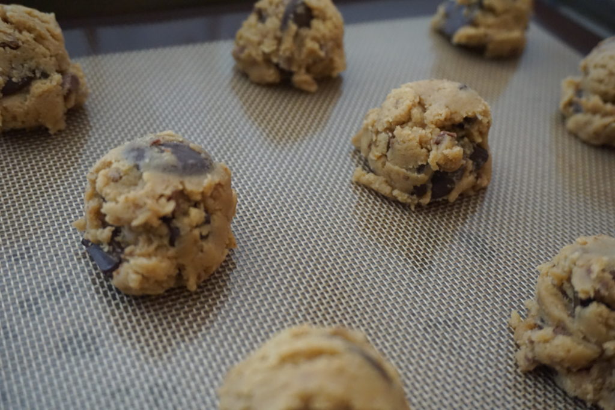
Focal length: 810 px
The cookie dough ball at (158, 214) has a width of 4.3 cm.
The real-world length of the chocolate chunk at (162, 163) comes to approximately 2.4 cm.
